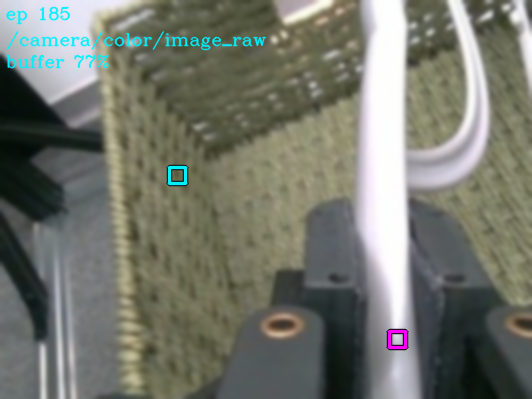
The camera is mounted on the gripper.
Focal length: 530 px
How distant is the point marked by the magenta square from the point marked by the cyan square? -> They're about 22.0 cm apart.
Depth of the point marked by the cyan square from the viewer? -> I'd say 28.9 cm.
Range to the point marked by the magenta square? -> The depth is 8.3 cm.
